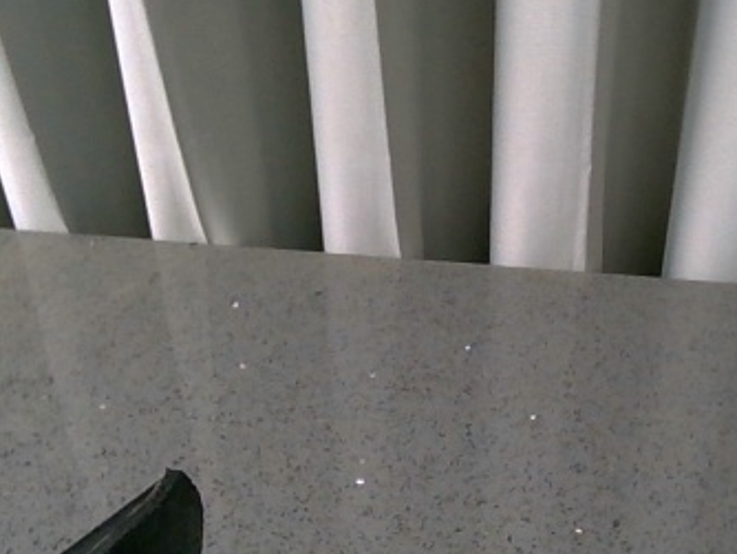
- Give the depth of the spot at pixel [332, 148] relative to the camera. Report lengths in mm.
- The depth is 643 millimeters.
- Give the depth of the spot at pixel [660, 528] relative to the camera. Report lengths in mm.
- The depth is 415 millimeters.
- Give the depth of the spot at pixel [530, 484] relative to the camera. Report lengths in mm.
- The depth is 450 millimeters.
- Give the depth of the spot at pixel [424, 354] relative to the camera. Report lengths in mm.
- The depth is 564 millimeters.
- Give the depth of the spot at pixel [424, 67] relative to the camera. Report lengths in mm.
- The depth is 616 millimeters.
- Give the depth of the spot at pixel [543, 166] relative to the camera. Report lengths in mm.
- The depth is 613 millimeters.
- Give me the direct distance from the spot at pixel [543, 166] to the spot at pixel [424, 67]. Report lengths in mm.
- I get 107 millimeters.
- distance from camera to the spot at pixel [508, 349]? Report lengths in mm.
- Close to 564 millimeters.
